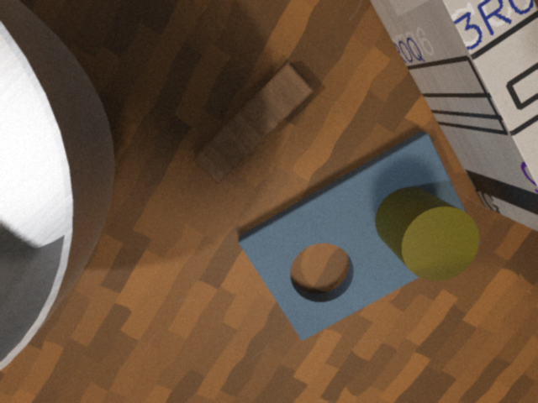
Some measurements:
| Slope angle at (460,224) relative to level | 0° |
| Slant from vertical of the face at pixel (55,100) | 1° |
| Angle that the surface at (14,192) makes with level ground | 0° |
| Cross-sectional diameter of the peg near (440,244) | 3 cm |
